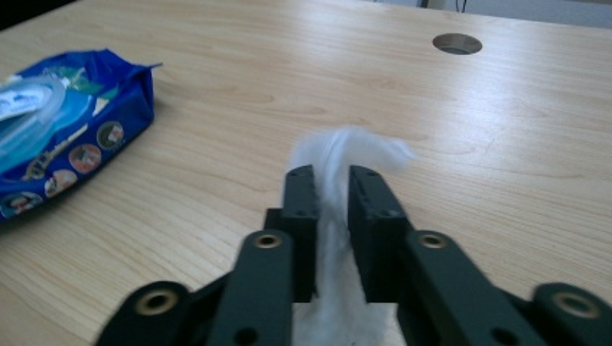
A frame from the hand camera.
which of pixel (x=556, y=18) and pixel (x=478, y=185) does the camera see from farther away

pixel (x=556, y=18)

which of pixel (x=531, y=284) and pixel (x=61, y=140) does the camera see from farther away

pixel (x=61, y=140)

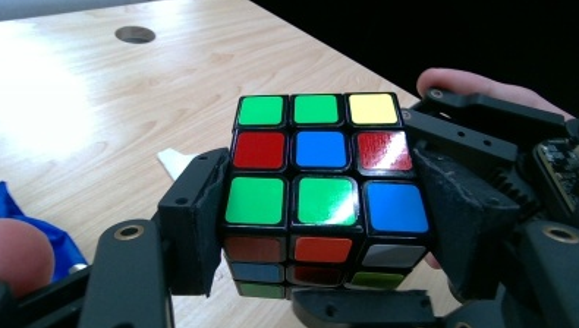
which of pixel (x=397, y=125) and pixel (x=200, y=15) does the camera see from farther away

pixel (x=200, y=15)

